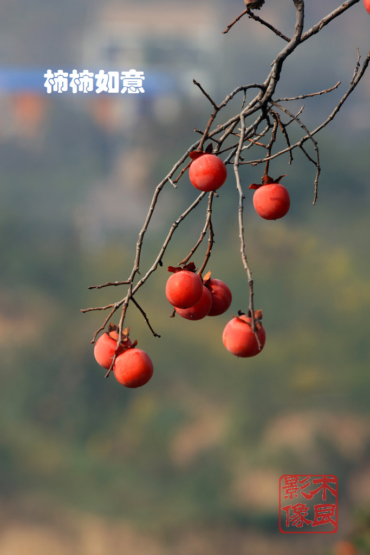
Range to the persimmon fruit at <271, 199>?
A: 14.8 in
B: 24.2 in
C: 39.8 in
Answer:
C
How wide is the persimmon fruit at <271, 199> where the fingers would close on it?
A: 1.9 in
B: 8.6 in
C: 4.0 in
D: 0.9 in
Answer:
A
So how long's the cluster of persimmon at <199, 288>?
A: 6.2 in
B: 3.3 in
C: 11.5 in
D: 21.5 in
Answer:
C
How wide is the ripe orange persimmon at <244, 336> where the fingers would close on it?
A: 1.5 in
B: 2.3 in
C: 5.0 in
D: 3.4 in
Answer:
B
